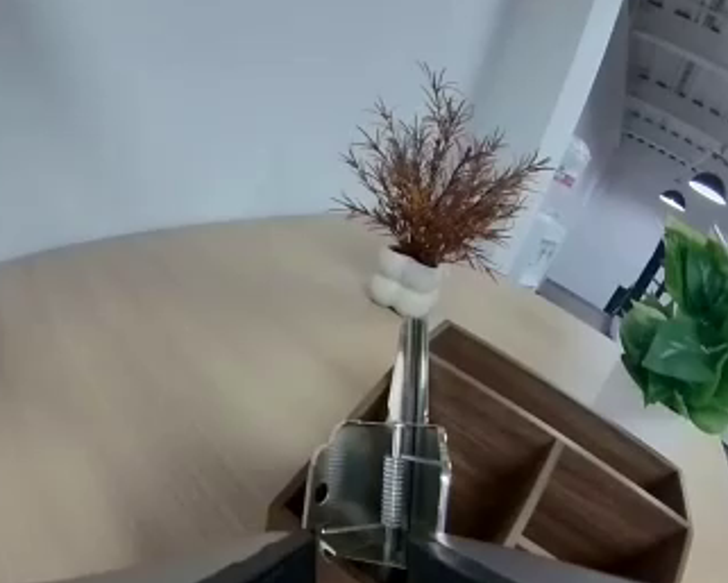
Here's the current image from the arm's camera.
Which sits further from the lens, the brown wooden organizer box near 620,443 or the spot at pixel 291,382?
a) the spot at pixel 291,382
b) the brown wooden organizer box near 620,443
a)
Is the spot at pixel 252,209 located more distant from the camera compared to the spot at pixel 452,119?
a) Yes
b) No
a)
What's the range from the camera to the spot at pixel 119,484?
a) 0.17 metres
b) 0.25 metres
a)
